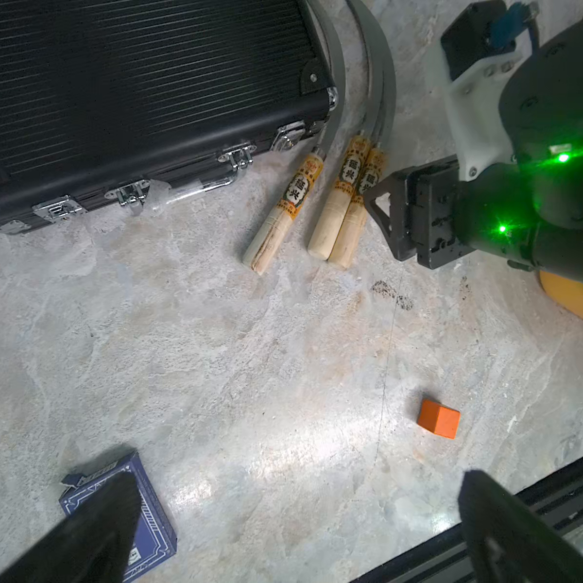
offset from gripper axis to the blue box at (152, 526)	left 12.7 centimetres, then down 20.9 centimetres
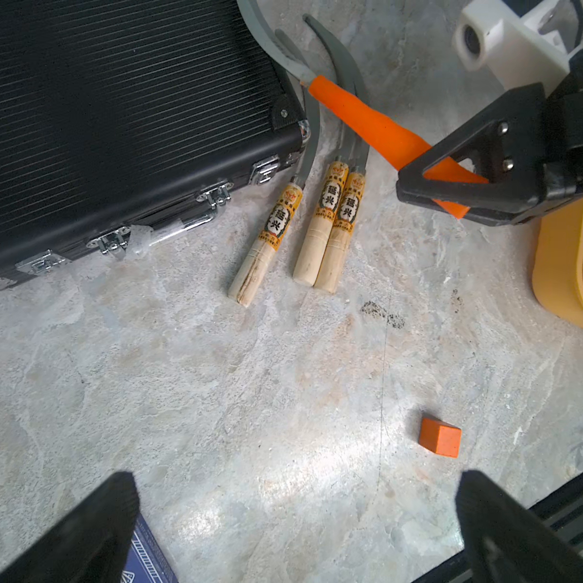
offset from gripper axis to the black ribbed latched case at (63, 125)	left 17.3 centimetres, then up 8.5 centimetres
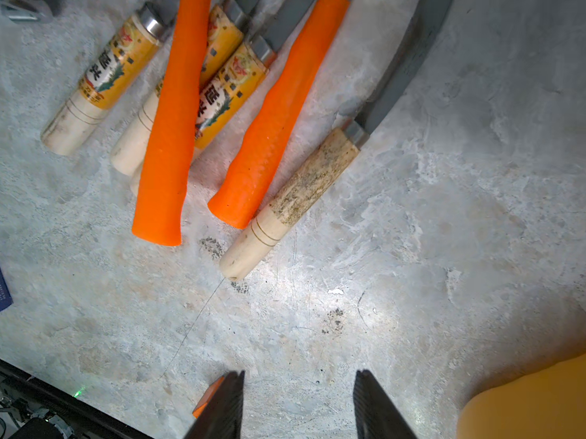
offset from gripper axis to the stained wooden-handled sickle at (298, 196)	right 0.2 centimetres, then up 3.3 centimetres
